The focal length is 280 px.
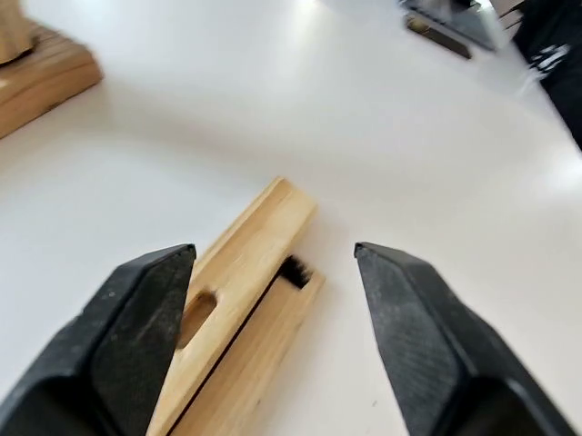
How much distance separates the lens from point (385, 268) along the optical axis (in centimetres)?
7.8

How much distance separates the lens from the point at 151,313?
0.228 ft

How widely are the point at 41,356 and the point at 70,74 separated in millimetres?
196

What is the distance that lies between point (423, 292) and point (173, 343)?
0.072 m

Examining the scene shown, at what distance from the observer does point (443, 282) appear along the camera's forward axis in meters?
0.065

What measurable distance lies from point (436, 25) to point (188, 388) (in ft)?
1.973

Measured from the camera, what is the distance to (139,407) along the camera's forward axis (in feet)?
0.215

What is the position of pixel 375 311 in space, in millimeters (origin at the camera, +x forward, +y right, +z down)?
(87, 28, 25)

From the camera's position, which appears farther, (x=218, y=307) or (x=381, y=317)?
(x=218, y=307)

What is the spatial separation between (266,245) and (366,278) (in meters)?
0.064

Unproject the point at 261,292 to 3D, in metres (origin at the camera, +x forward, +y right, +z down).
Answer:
(0.133, -0.012, 0.028)

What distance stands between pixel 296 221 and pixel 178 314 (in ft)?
0.282

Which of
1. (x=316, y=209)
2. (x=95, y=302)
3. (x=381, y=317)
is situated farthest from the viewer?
(x=316, y=209)

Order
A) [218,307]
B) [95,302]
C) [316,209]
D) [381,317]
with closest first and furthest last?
[95,302] < [381,317] < [218,307] < [316,209]

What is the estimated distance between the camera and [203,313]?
0.121 meters

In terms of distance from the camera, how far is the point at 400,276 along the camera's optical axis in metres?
0.070

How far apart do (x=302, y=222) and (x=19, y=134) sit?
0.170 m

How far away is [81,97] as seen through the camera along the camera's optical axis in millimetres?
180

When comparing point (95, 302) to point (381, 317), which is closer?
point (95, 302)

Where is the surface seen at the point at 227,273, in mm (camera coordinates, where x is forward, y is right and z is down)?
(130, -27, 19)

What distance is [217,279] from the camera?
12.7cm

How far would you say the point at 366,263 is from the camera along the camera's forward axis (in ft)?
0.302
